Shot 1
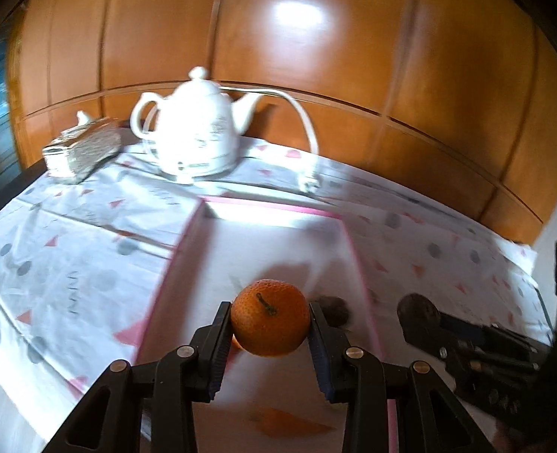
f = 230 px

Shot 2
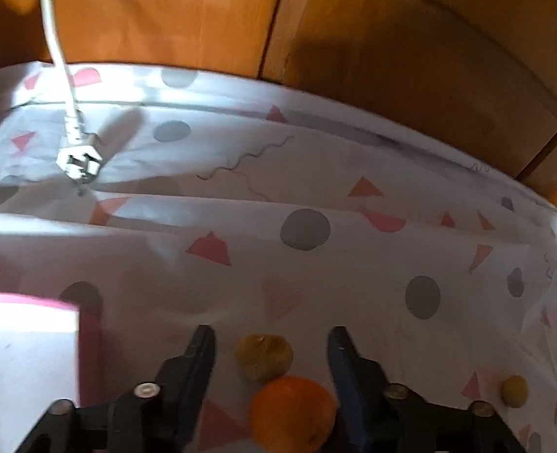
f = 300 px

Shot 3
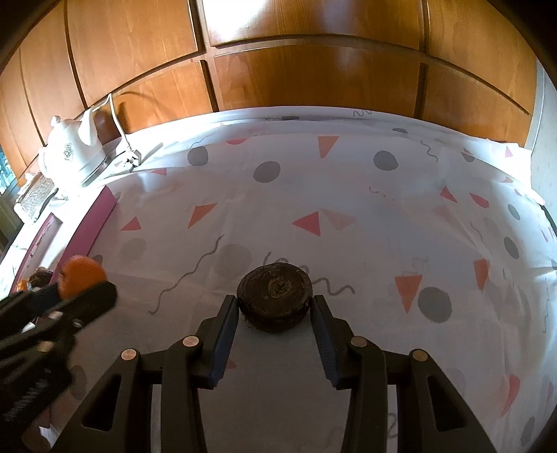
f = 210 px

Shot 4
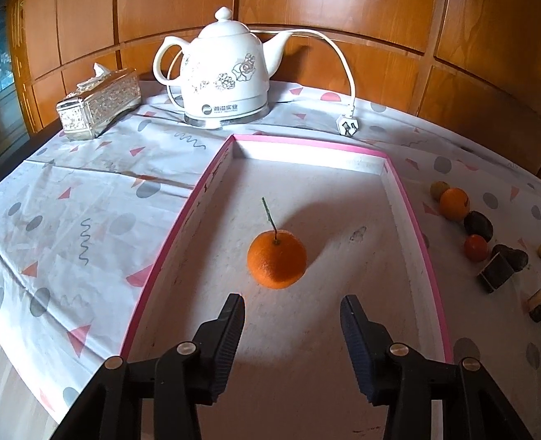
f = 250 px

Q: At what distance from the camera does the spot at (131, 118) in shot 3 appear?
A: approximately 356 millimetres
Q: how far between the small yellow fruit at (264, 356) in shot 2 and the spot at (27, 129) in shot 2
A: approximately 273 millimetres
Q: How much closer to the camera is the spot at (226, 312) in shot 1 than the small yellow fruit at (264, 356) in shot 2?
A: 22 millimetres
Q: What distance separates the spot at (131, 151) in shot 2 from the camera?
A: approximately 204 millimetres
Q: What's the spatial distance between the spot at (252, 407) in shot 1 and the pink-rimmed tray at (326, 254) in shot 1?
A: approximately 194 millimetres
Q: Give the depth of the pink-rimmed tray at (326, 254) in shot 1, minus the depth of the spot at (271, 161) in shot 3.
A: 44 millimetres
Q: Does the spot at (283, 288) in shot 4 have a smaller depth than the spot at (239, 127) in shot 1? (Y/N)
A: Y
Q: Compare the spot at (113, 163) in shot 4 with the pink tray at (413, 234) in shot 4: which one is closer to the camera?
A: the pink tray at (413, 234) in shot 4
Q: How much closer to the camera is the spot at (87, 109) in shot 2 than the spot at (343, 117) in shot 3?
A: 88 millimetres
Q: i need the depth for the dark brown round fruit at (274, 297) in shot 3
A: approximately 116 millimetres
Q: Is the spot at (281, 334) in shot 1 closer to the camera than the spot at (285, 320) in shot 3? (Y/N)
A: Y
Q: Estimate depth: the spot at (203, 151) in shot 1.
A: approximately 348 millimetres
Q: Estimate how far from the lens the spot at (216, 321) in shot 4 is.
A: approximately 96 millimetres
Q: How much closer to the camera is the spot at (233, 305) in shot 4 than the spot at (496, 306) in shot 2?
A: 108 millimetres
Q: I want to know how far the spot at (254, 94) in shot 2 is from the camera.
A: approximately 256 millimetres
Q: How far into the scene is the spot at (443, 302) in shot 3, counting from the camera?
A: approximately 116 millimetres
